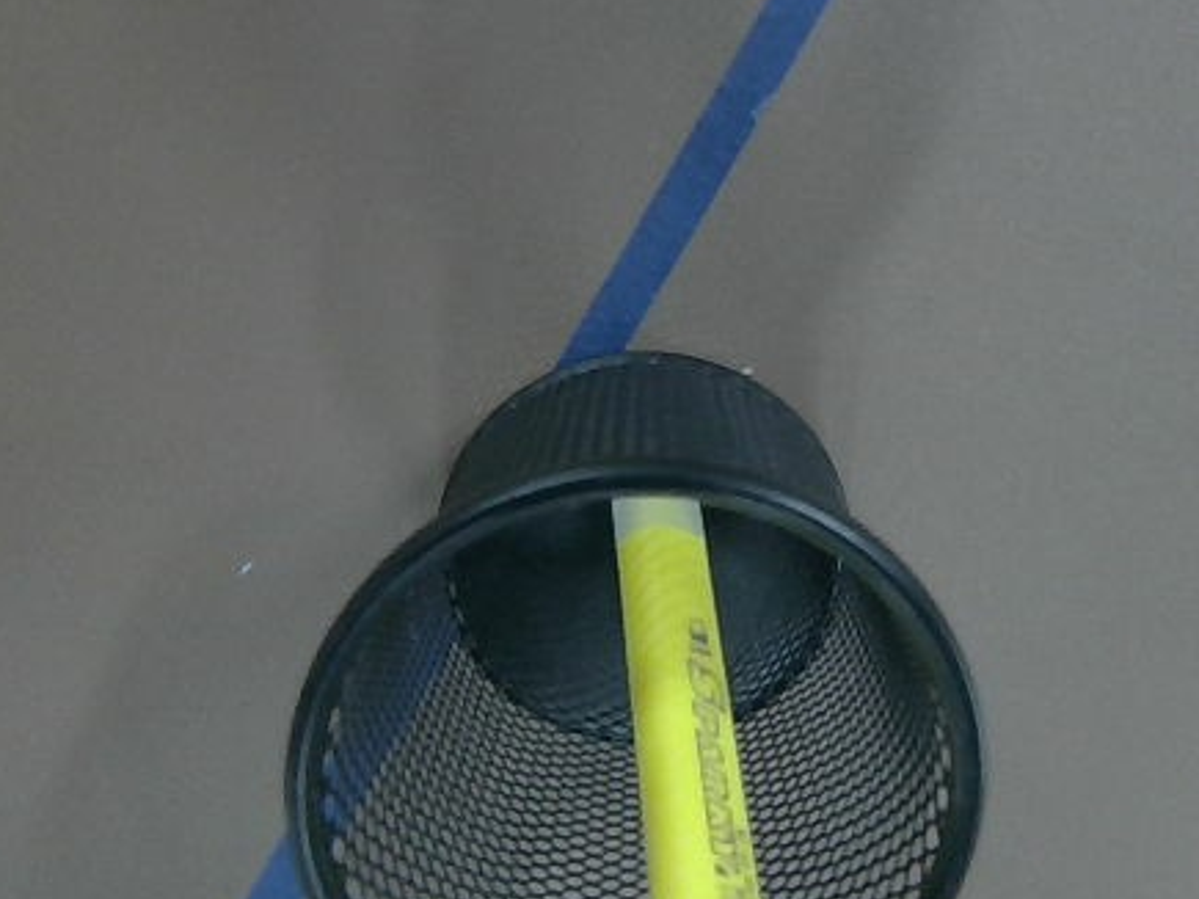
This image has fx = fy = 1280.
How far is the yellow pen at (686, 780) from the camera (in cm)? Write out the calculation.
Physical span ≈ 1.4 cm
Opposite edges: (640, 788), (738, 773)
Span in pixels = √((738 − 640)² + (788 − 773)²) = 99 px
Depth = focal length × physical span / span in pixels = 1280 × 1.4 / 99 = 18.1 cm
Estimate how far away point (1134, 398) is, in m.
0.261
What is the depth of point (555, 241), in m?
0.244
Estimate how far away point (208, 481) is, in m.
0.248
